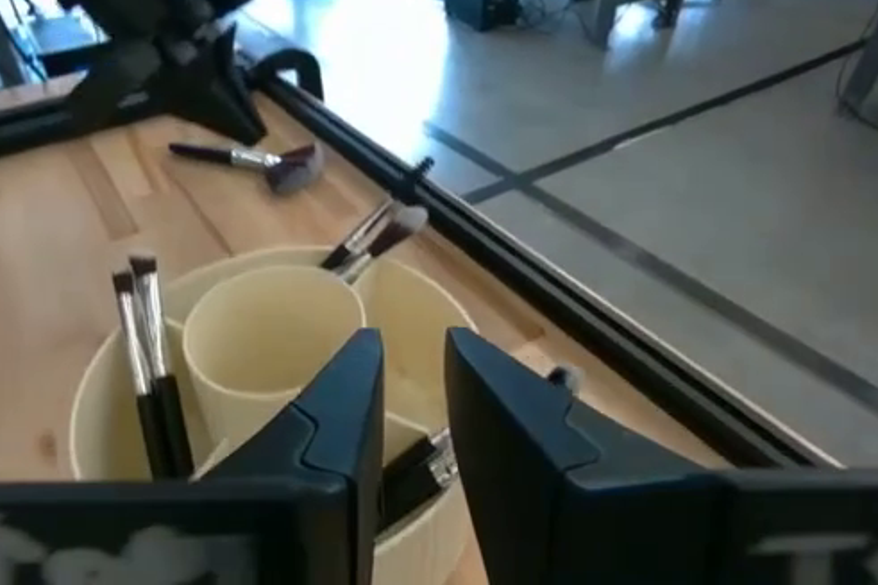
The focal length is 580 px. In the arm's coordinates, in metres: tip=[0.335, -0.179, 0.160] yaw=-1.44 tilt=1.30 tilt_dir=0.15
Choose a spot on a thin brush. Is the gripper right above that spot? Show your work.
Thin brush: at (410, 219)
Spot straight below the gripper: below the picture
Offset right in the picture ≈ 0.002 m
Offset up in the picture ≈ 0.133 m
Picture right, in the arm's axes = (cos(yaw), sin(yaw)) = (cos(-1.44), sin(-1.44)) = (0.130, -0.991)
Picture up, in the arm's axes = (-sin(yaw), cos(yaw)) = (0.991, 0.130)
Move = offset right × picture right + offset up × picture up = 0.002 × (0.130, -0.991) + 0.133 × (0.991, 0.130) = (0.132, 0.015) m
Goal = tip + move = (0.335, -0.179) + (0.132, 0.015) = (0.467, -0.164) m
Distance to move = √(0.132² + 0.015²) = 0.133 m
Lined up (within 0.02 m)? 0.133 ≥ 0.02, so no
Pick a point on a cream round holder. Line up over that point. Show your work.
Cream round holder: at (413, 310)
Spot straight below the gripper: below the picture
Offset right in the picture ≈ 0.003 m
Offset up in the picture ≈ 0.112 m
Picture right, in the arm's axes = (cos(yaw), sin(yaw)) = (cos(-1.44), sin(-1.44)) = (0.130, -0.991)
Picture up, in the arm's axes = (-sin(yaw), cos(yaw)) = (0.991, 0.130)
Move = offset right × picture right + offset up × picture up = 0.003 × (0.130, -0.991) + 0.112 × (0.991, 0.130) = (0.111, 0.012) m
Goal = tip + move = (0.335, -0.179) + (0.111, 0.012) = (0.446, -0.167) m
Distance to move = √(0.111² + 0.012²) = 0.112 m
Lined up already (within 0.02 m)? 0.112 ≥ 0.02, so no
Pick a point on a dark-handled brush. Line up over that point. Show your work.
Dark-handled brush: at (290, 167)
Spot straight below the gripper: below the picture
Offset right in the picture ≈ -0.088 m
Offset up in the picture ≈ 0.360 m
Picture right, in the arm's axes = (cos(yaw), sin(yaw)) = (cos(-1.44), sin(-1.44)) = (0.130, -0.991)
Picture up, in the arm's axes = (-sin(yaw), cos(yaw)) = (0.991, 0.130)
Move = offset right × picture right + offset up × picture up = -0.088 × (0.130, -0.991) + 0.360 × (0.991, 0.130) = (0.345, 0.134) m
Goal = tip + move = (0.335, -0.179) + (0.345, 0.134) = (0.680, -0.045) m
Distance to move = √(0.345² + 0.134²) = 0.370 m
Lined up already (within 0.02 m)? 0.370 ≥ 0.02, so no
